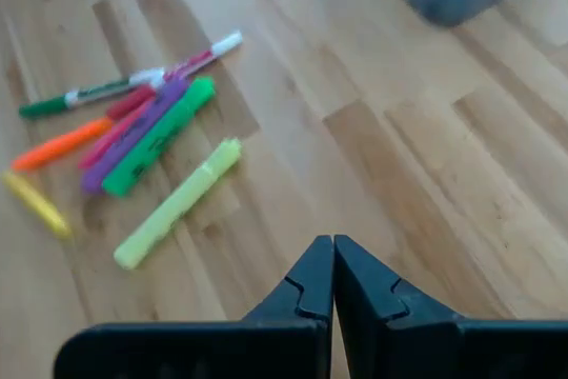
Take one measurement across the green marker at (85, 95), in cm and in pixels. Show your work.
Physical span ≈ 13.8 cm
Edge pixels: (21, 115), (164, 71)
Apparent span = √((164 - 21)² + (115 - 71)²) = 150 px
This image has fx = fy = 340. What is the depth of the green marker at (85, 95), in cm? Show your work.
Distance from the camera = focal length · physical span / apparent span = 340 · 13.8 / 150 = 31.3 cm
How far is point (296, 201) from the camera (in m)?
0.256
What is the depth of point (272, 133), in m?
0.277
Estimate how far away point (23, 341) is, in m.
0.247
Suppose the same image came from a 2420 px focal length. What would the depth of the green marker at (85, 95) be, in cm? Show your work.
Distance from the camera = focal length · physical span / apparent span = 2420 · 13.8 / 150 = 222.6 cm
